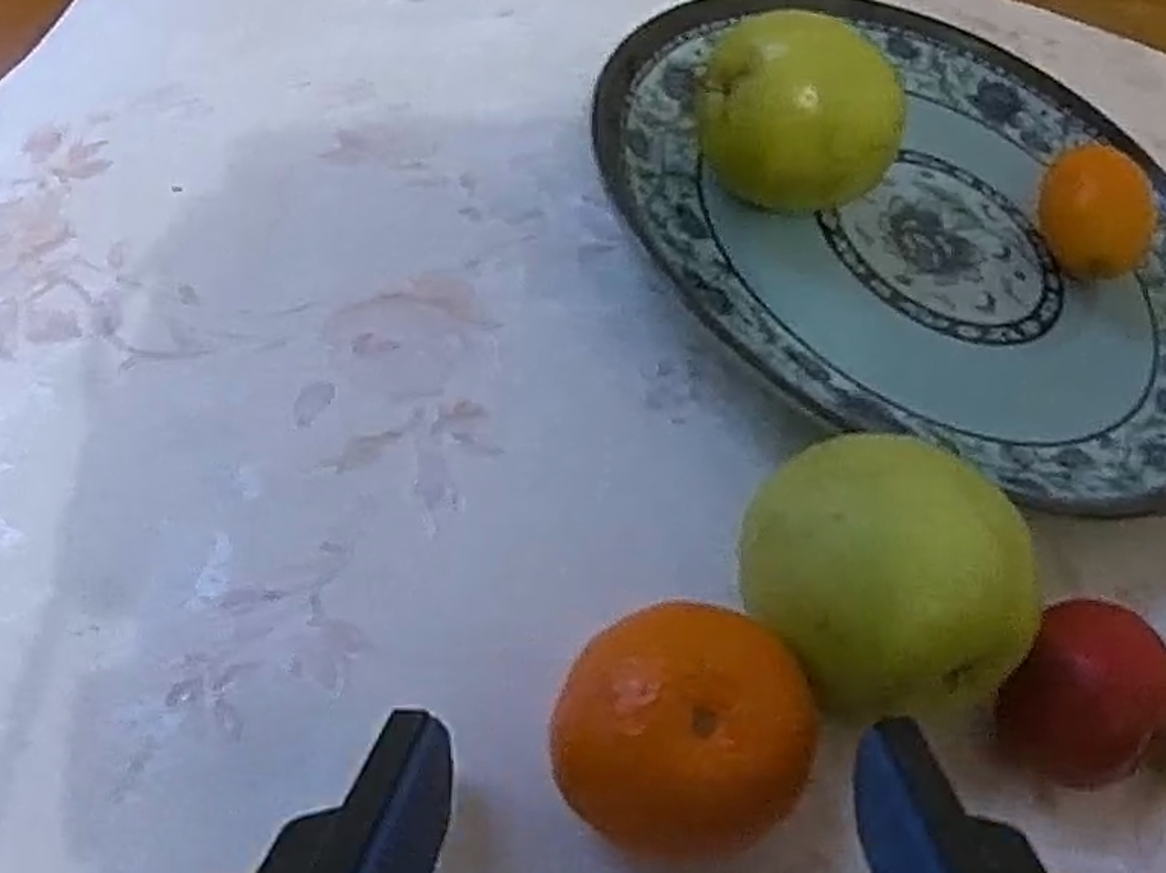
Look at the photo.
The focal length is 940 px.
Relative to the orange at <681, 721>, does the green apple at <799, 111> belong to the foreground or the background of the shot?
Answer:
the background
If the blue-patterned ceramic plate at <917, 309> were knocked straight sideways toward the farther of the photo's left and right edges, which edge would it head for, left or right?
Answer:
left
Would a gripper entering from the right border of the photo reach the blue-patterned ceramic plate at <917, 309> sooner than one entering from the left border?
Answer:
yes
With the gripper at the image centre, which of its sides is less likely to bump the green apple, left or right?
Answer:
left
